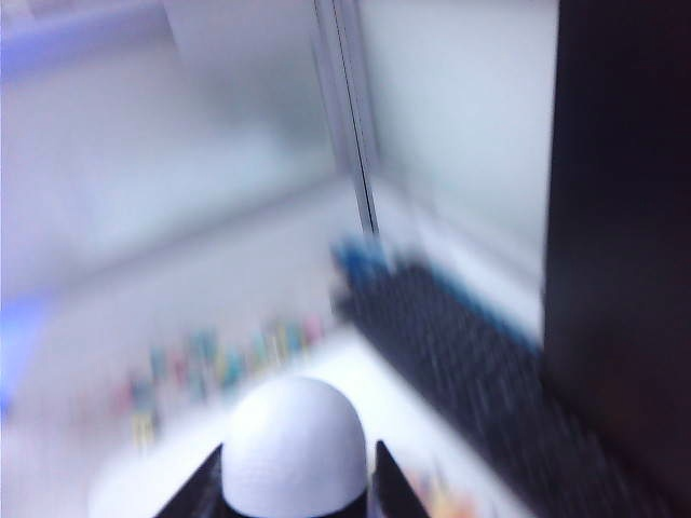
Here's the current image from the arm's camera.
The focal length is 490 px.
Depth-wise, which is further back, the surface at (x=561, y=364) or the surface at (x=459, y=239)?
=> the surface at (x=459, y=239)
Can you estimate how far the surface at (x=185, y=125) is from the surface at (x=595, y=59)?
=> approximately 0.519 m
Work out how far the surface at (x=308, y=141) is from the camera's viewpoint.
=> approximately 0.729 m
Estimate how far from the lens the surface at (x=595, y=59) is.
=> approximately 0.254 m
How far away does the surface at (x=288, y=113) sit from the point where this was shot?
=> approximately 0.698 m
How far back is the surface at (x=314, y=254) relative to the surface at (x=185, y=125), as seen by the camera?
=> approximately 0.159 m
Estimate the real-world distance between the surface at (x=308, y=141) and the surface at (x=314, y=254).
=> approximately 0.180 m
